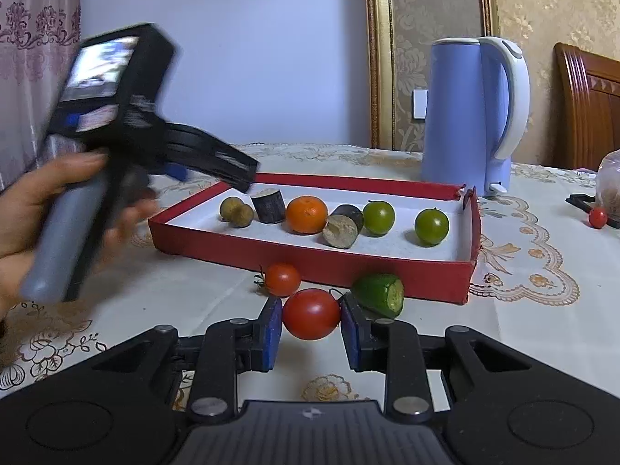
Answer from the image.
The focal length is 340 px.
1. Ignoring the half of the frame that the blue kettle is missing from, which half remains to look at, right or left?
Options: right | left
right
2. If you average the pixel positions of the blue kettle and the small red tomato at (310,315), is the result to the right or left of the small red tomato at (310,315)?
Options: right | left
right
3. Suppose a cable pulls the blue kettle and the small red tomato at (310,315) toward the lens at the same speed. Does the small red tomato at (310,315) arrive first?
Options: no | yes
yes
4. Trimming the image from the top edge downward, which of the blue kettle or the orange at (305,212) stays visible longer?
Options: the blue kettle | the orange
the orange
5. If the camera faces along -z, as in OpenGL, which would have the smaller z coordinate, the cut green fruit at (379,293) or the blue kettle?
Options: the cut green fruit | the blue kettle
the blue kettle
